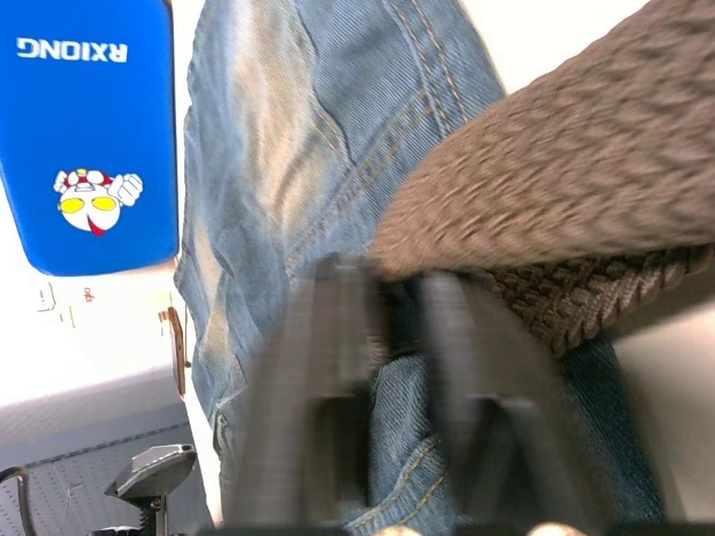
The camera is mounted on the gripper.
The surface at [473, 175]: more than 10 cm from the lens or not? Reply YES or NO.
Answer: NO
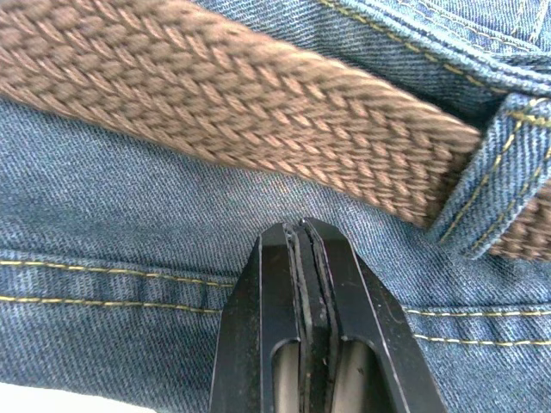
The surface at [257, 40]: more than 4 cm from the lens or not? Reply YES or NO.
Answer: YES
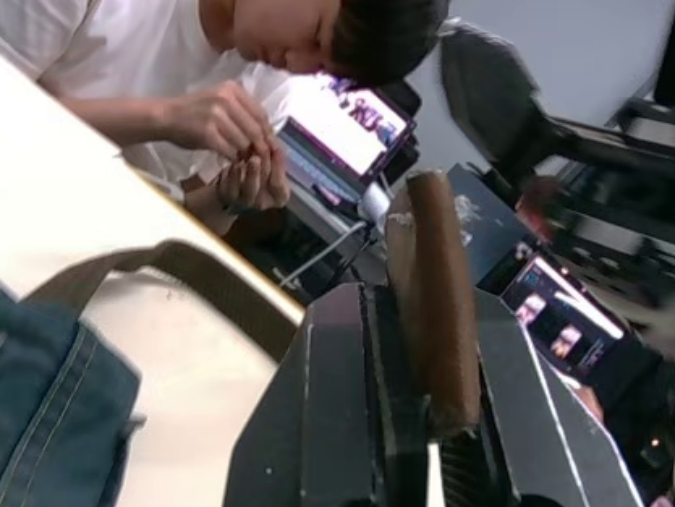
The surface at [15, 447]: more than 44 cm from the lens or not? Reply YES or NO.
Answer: NO
